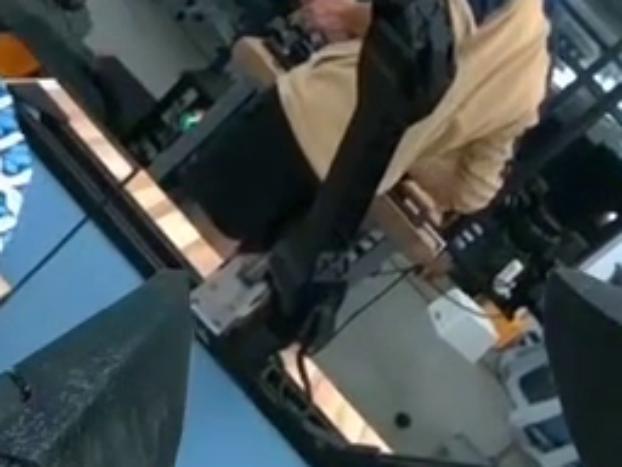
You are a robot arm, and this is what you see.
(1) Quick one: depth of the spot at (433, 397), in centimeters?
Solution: 328 centimeters
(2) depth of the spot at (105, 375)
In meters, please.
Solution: 0.07 meters
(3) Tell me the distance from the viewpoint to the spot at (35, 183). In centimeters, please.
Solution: 78 centimeters
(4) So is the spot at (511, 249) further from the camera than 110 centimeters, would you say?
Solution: yes
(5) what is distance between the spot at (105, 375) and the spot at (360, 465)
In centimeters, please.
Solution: 77 centimeters
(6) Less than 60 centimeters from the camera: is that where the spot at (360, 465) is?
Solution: no
